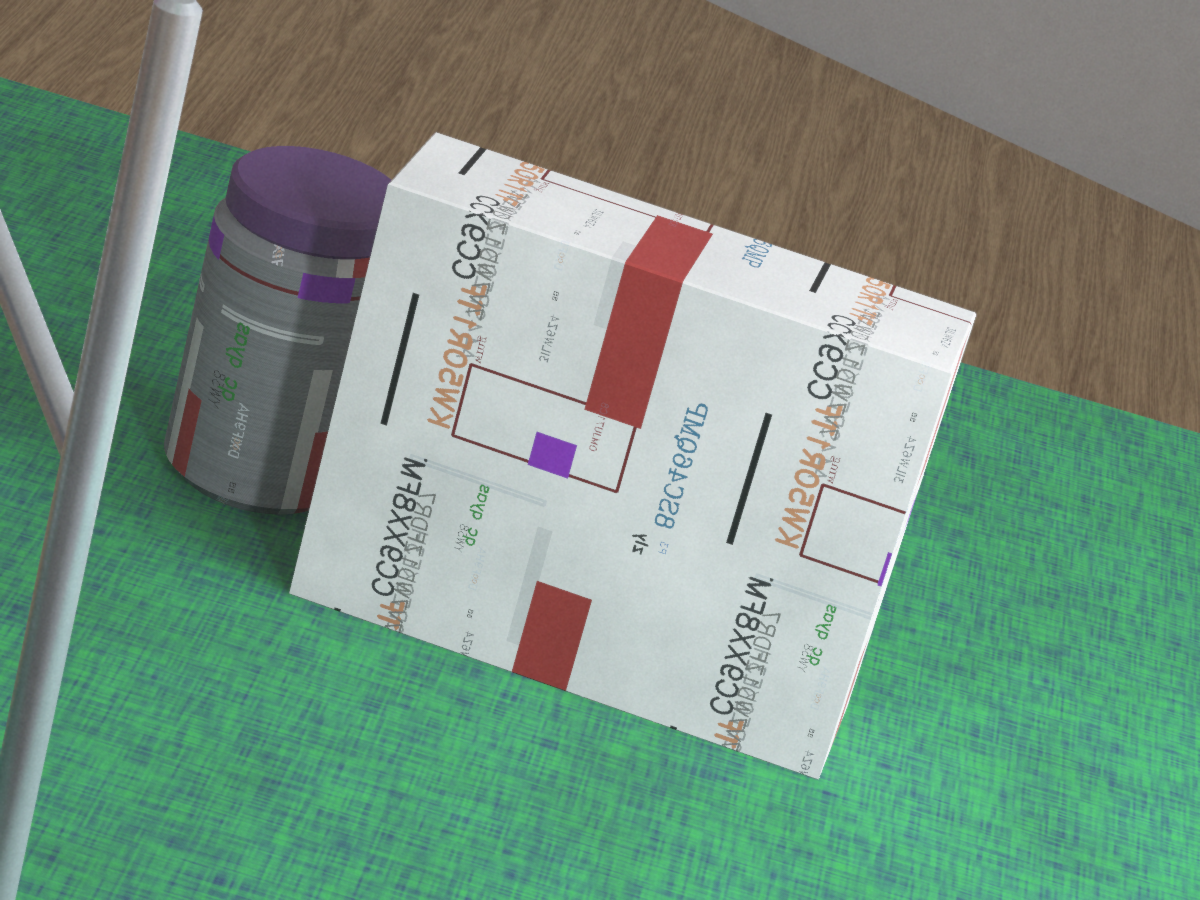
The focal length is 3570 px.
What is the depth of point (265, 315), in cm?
128.7
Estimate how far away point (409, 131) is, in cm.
404.1
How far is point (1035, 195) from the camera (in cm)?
435.1
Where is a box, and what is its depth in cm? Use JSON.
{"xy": [625, 451], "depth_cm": 122.7}
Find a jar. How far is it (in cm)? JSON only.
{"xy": [273, 326], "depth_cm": 128.8}
